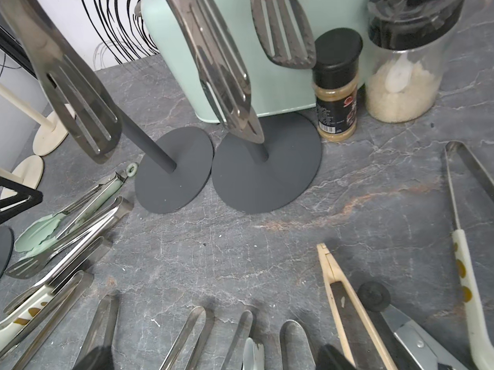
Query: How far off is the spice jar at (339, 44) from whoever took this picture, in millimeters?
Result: about 215 millimeters
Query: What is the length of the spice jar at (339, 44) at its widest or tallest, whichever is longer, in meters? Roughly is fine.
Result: about 0.10 meters
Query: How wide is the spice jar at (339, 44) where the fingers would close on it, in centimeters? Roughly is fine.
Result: about 4 centimeters
